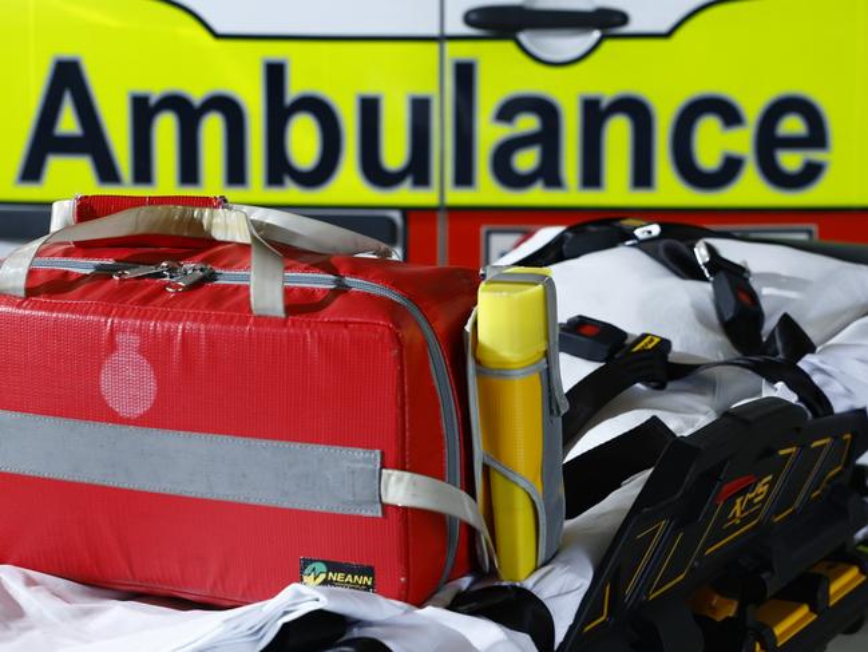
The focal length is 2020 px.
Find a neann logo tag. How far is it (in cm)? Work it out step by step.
Location: (336, 575)
Endpoints: (298, 569), (373, 580)
Size in the image = sqrt((373 - 298)^2 + (580 - 569)^2) = 76 px
True size ≈ 5.5 cm
Distance from the camera = focal length * true size / size in the image = 2020 * 5.5 / 76 = 146.2 cm
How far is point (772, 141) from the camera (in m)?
2.94
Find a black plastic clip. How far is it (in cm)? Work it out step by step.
Location: (733, 299)
Endpoints: (701, 240), (757, 352)
Size in the image = sqrt((757 - 701)^2 + (352 - 240)^2) = 125 px
True size ≈ 13.5 cm
Distance from the camera = focal length * true size / size in the image = 2020 * 13.5 / 125 = 218.2 cm
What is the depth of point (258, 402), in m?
1.47
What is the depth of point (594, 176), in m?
2.97
